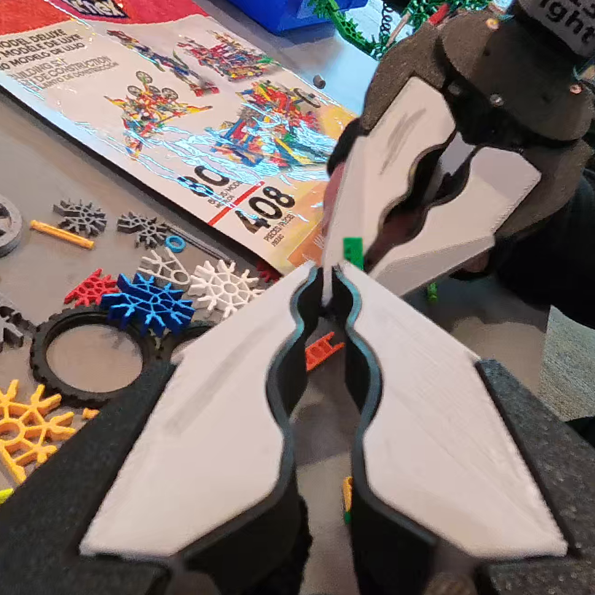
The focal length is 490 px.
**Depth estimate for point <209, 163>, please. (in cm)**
29.8 centimetres.

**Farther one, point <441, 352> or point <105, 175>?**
Point <105, 175>.

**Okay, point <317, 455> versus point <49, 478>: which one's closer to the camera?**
Point <49, 478>.

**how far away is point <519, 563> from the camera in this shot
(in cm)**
5.9 centimetres.

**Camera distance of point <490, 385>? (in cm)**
8.7 centimetres.

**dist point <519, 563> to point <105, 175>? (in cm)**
26.0 centimetres.

